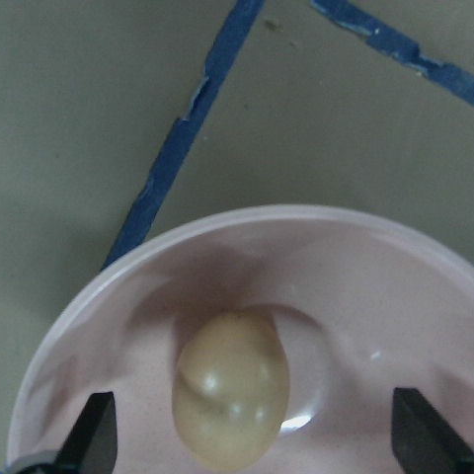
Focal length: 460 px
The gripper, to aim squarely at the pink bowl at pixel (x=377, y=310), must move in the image up.
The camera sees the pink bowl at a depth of 16.6 centimeters.
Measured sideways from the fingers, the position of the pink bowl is 4.7 centimeters right.
